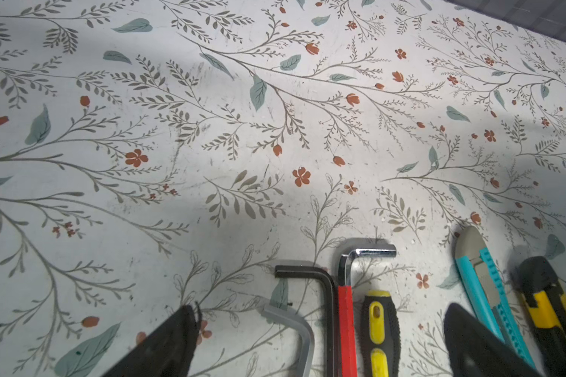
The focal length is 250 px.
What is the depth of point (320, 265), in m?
0.20
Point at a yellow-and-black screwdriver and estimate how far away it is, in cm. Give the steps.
Location: (380, 337)
Endpoints: (361, 345), (400, 344)
Size in the image = √((400 − 361)² + (345 − 344)²) = 39 px
True size ≈ 2.6 cm
Distance = focal length × true size / size in the image = 250 × 2.6 / 39 = 16.7 cm
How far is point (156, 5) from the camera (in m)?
0.26
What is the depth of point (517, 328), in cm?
20.1
